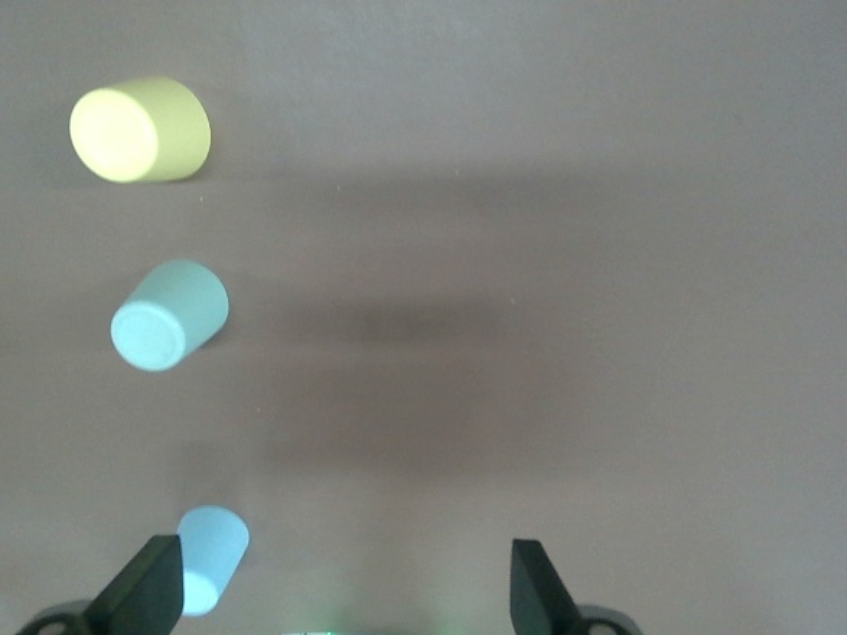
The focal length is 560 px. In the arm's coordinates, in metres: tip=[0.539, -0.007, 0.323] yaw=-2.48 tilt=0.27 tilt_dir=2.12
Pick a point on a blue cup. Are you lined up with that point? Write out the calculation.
Blue cup: pixel (175, 311)
Going straight down, the gripper lands at: (383, 269)
Gap right in the picture: about -0.154 m
Gap up in the picture: about -0.013 m
Picture right, in the arm's axes = (cos(yaw), sin(yaw)) = (cos(-2.48), sin(-2.48)) = (-0.789, -0.614)
Picture up, in the arm's axes = (-sin(yaw), cos(yaw)) = (0.614, -0.789)
Move = gap right * picture right + gap up * picture up = -0.154 * (-0.789, -0.614) + (-0.013) * (0.614, -0.789) = (0.114, 0.105) m
New position = tip + move = (0.539, -0.007) + (0.114, 0.105) = (0.653, 0.098) m
Distance to move = sqrt(0.114^2 + 0.105^2) = 0.155 m
Lined up (within 0.02 m)? 0.155 >= 0.02, so no
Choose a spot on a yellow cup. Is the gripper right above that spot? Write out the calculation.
Yellow cup: pixel (140, 129)
Going straight down, the gripper lands at: (383, 269)
Gap right in the picture: about -0.150 m
Gap up in the picture: about 0.115 m
Picture right, in the arm's axes = (cos(yaw), sin(yaw)) = (cos(-2.48), sin(-2.48)) = (-0.789, -0.614)
Picture up, in the arm's axes = (-sin(yaw), cos(yaw)) = (0.614, -0.789)
Move = gap right * picture right + gap up * picture up = -0.150 * (-0.789, -0.614) + 0.115 * (0.614, -0.789) = (0.189, 0.001) m
New position = tip + move = (0.539, -0.007) + (0.189, 0.001) = (0.728, -0.006) m
Distance to move = sqrt(0.189^2 + 0.001^2) = 0.189 m
Lined up (within 0.02 m)? 0.189 >= 0.02, so no
